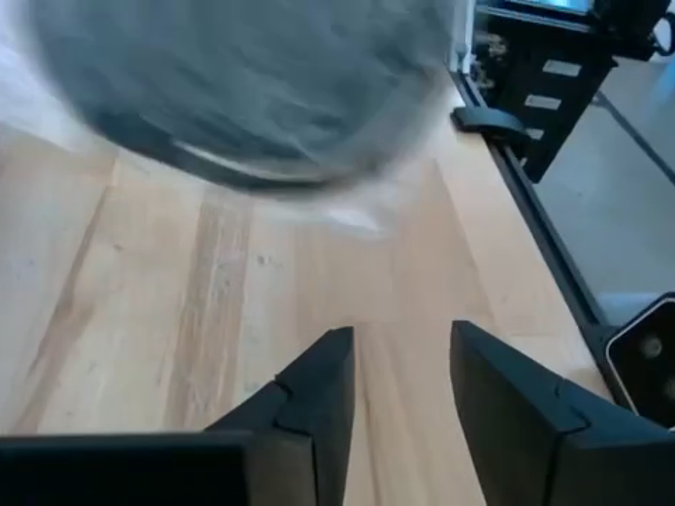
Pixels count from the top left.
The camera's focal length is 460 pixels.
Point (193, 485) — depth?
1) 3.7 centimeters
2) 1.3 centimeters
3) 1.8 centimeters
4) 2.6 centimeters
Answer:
1) 3.7 centimeters
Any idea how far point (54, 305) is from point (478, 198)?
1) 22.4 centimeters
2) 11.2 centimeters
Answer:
1) 22.4 centimeters
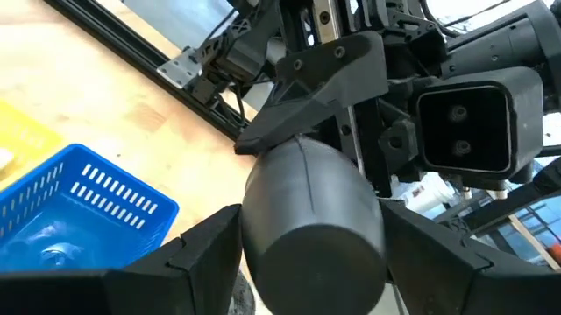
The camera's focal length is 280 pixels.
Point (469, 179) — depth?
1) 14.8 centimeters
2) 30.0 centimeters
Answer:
1) 14.8 centimeters
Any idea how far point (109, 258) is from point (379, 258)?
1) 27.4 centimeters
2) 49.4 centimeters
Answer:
1) 27.4 centimeters
